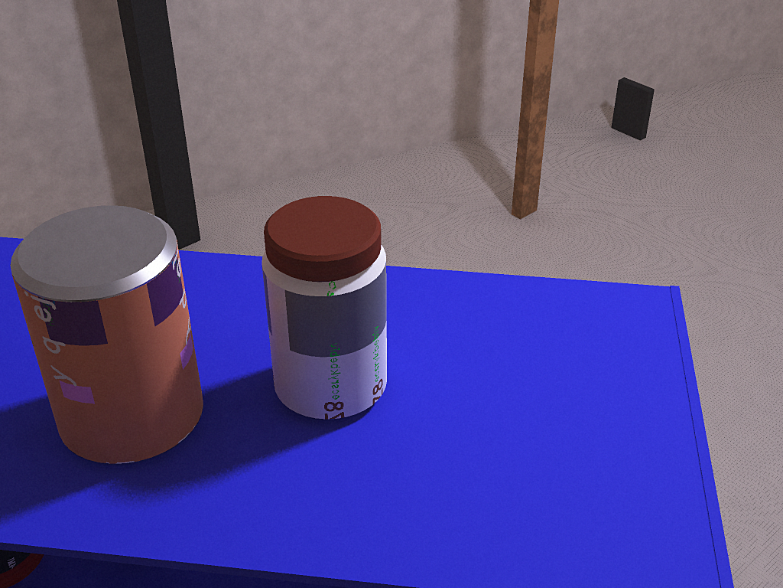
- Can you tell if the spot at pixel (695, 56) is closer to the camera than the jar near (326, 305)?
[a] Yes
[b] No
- [b] No
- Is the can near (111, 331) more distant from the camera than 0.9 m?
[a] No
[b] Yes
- [a] No
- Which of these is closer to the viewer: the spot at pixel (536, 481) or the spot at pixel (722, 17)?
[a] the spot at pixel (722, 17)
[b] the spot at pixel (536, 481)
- [b] the spot at pixel (536, 481)
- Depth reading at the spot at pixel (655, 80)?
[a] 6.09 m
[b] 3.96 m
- [b] 3.96 m
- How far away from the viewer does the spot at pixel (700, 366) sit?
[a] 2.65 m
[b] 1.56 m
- [a] 2.65 m
